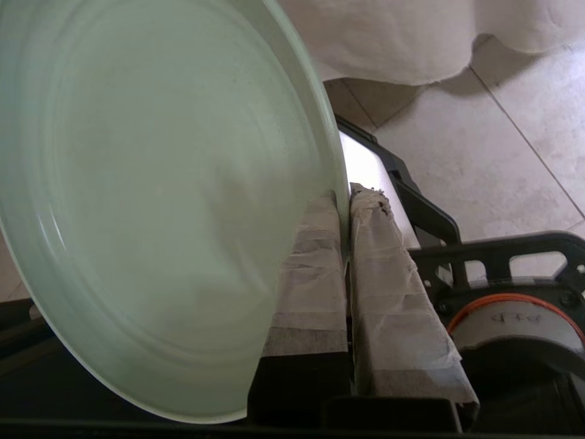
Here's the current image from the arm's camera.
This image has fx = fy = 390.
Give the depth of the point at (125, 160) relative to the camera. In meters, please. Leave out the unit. 0.206
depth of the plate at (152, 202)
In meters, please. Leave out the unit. 0.210
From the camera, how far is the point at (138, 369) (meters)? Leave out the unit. 0.204
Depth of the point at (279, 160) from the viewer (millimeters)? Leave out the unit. 165
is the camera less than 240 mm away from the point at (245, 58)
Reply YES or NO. YES
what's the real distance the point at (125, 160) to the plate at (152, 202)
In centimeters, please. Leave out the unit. 2.5
